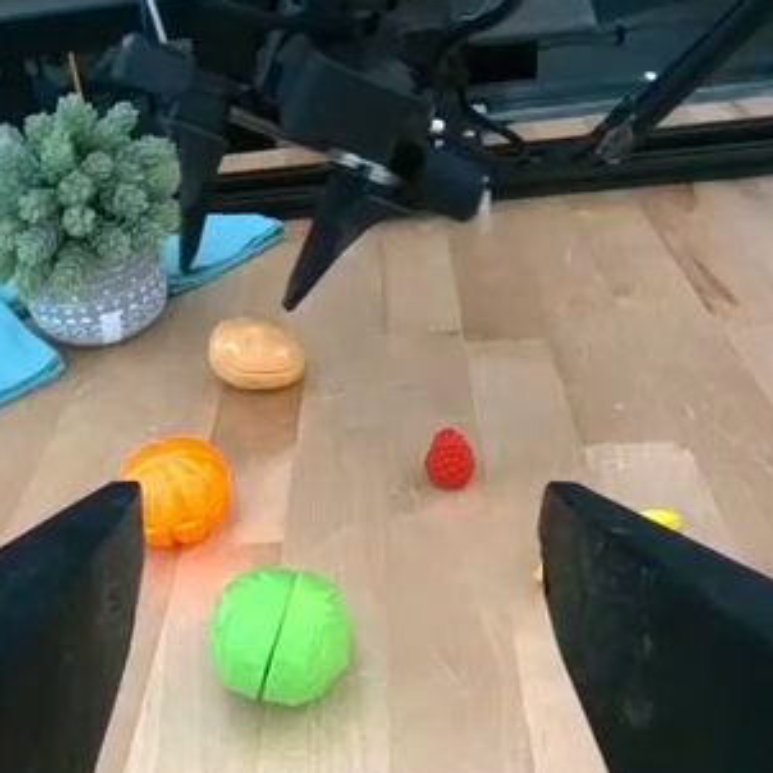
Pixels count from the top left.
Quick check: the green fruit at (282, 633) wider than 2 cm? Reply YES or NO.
YES.
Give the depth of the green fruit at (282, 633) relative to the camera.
Around 28.3 cm.
